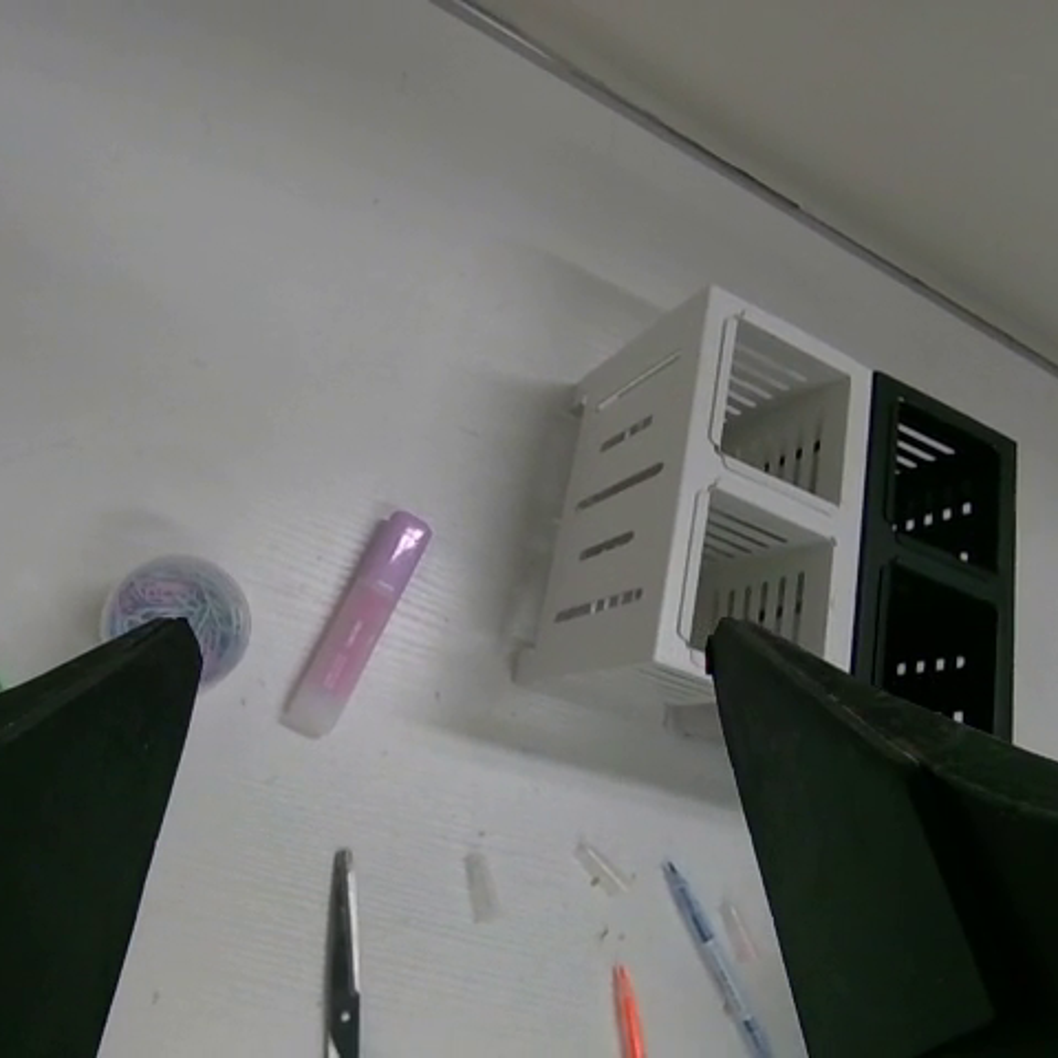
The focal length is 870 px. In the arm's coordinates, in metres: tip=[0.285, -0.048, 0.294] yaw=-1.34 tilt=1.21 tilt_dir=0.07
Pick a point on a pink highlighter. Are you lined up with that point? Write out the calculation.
Pink highlighter: at (327, 684)
Spot straight below the gripper: (228, 739)
Error right in the image ~ 0.043 m
Error up in the image ~ 0.026 m
Image right, in the arm's axes = (cos(yaw), sin(yaw)) = (cos(-1.34), sin(-1.34)) = (0.229, -0.973)
Image up, in the arm's axes = (-sin(yaw), cos(yaw)) = (0.973, 0.229)
Move = error right * image right + error up * image up = 0.043 * (0.229, -0.973) + 0.026 * (0.973, 0.229) = (0.035, -0.036) m
New position = tip + move = (0.285, -0.048) + (0.035, -0.036) = (0.320, -0.084) m
Length of the move = sqrt(0.035**2 + (-0.036)**2) = 0.050 m
Lined up (within 0.02 m)? 0.050 >= 0.02, so no
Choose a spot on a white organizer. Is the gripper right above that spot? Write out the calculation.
White organizer: at (713, 505)
Spot straight below the gripper: (228, 739)
Error right in the image ~ 0.195 m
Error up in the image ~ 0.103 m
Image right, in the arm's axes = (cos(yaw), sin(yaw)) = (cos(-1.34), sin(-1.34)) = (0.229, -0.973)
Image up, in the arm's axes = (-sin(yaw), cos(yaw)) = (0.973, 0.229)
Move = error right * image right + error up * image up = 0.195 * (0.229, -0.973) + 0.103 * (0.973, 0.229) = (0.145, -0.166) m
New position = tip + move = (0.285, -0.048) + (0.145, -0.166) = (0.430, -0.214) m
Length of the move = sqrt(0.145**2 + (-0.166)**2) = 0.220 m
Lined up (within 0.02 m)? 0.220 >= 0.02, so no
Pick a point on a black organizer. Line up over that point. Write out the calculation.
Black organizer: at (933, 640)
Spot straight below the gripper: (228, 739)
Error right in the image ~ 0.359 m
Error up in the image ~ 0.054 m
Image right, in the arm's axes = (cos(yaw), sin(yaw)) = (cos(-1.34), sin(-1.34)) = (0.229, -0.973)
Image up, in the arm's axes = (-sin(yaw), cos(yaw)) = (0.973, 0.229)
Move = error right * image right + error up * image up = 0.359 * (0.229, -0.973) + 0.054 * (0.973, 0.229) = (0.135, -0.337) m
New position = tip + move = (0.285, -0.048) + (0.135, -0.337) = (0.420, -0.385) m
Length of the move = sqrt(0.135**2 + (-0.337)**2) = 0.363 m
Lined up before the move (within 0.02 m)? 0.363 >= 0.02, so no
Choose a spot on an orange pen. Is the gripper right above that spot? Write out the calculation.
Orange pen: at (629, 1023)
Spot straight below the gripper: (228, 739)
Error right in the image ~ 0.213 m
Error up in the image ~ -0.140 m
Image right, in the arm's axes = (cos(yaw), sin(yaw)) = (cos(-1.34), sin(-1.34)) = (0.229, -0.973)
Image up, in the arm's axes = (-sin(yaw), cos(yaw)) = (0.973, 0.229)
Move = error right * image right + error up * image up = 0.213 * (0.229, -0.973) + (-0.140) * (0.973, 0.229) = (-0.087, -0.239) m
New position = tip + move = (0.285, -0.048) + (-0.087, -0.239) = (0.198, -0.287) m
Length of the move = sqrt((-0.087)**2 + (-0.239)**2) = 0.254 m
Lined up (within 0.02 m)? 0.254 >= 0.02, so no
